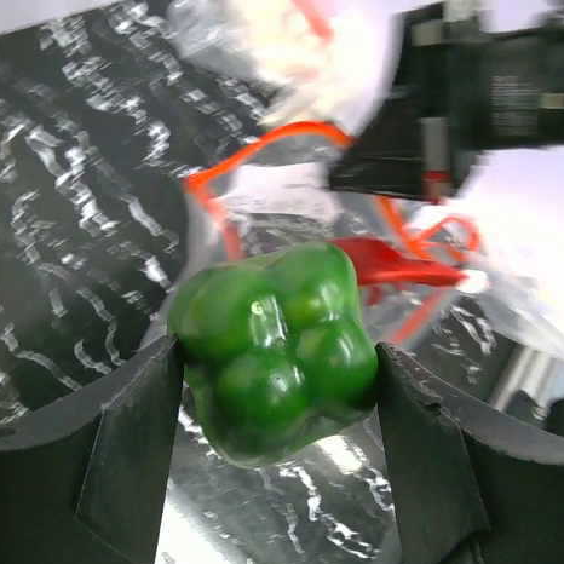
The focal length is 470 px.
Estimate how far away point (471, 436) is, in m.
0.081
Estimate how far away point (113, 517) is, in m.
0.093
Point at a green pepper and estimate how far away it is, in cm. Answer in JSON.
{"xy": [281, 357], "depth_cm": 12.4}
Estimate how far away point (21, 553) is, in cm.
6.5
